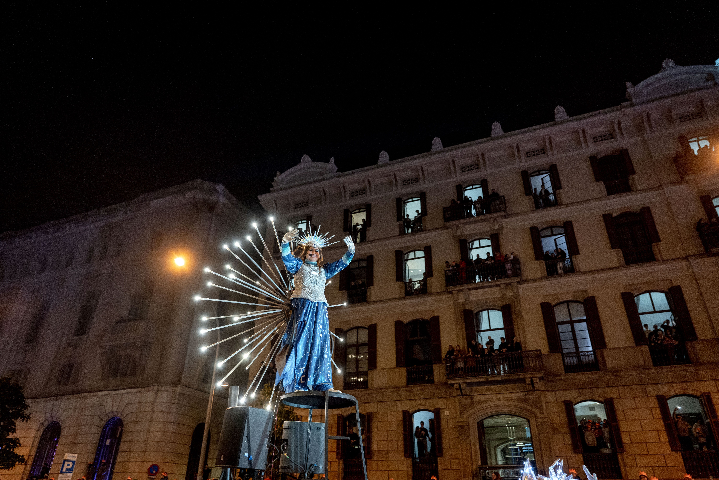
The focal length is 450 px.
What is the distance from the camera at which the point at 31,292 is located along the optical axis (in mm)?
33094

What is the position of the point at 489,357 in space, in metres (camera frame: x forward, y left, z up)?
(19.52, -5.58, -5.03)

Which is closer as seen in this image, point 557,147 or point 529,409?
point 529,409

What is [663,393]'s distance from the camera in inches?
682

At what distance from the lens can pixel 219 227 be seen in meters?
30.3

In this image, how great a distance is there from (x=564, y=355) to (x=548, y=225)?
6363 mm

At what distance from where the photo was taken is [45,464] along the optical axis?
25797mm

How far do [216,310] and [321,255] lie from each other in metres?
22.6

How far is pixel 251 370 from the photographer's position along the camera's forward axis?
25.2m

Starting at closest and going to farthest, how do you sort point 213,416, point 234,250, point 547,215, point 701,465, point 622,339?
point 701,465
point 622,339
point 547,215
point 213,416
point 234,250

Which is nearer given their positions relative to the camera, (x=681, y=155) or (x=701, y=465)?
(x=701, y=465)

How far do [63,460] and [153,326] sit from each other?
32.7ft

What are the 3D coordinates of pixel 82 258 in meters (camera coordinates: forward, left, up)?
(32.41, 19.71, -1.33)

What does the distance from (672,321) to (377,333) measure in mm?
12908

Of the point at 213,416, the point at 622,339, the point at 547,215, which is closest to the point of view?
the point at 622,339

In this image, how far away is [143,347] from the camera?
25.7 m

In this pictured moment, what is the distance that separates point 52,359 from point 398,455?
75.7ft

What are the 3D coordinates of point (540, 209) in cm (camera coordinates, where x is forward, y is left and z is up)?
(2236, -891, 148)

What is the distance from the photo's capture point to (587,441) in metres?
17.5

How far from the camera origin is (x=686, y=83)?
22.1 metres

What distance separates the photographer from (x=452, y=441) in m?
19.4

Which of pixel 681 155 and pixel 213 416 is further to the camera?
pixel 213 416

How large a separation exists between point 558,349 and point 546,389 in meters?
1.82
